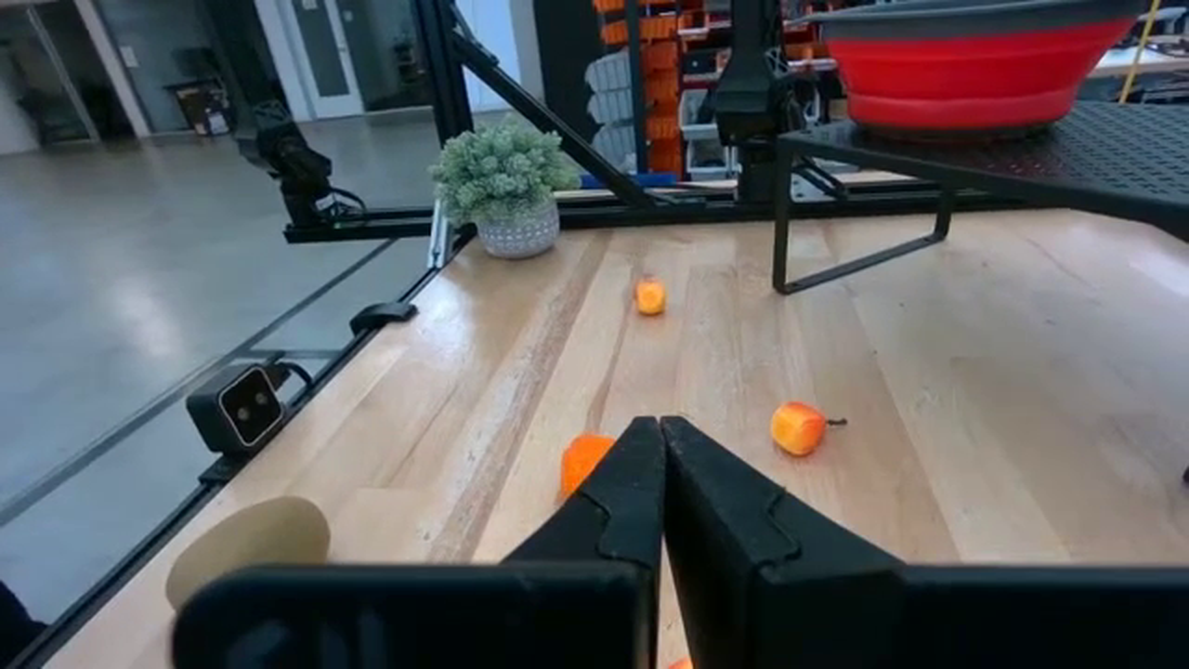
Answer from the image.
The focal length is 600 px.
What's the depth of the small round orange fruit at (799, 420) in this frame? 0.340 m
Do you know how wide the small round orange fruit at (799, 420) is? 0.028 m
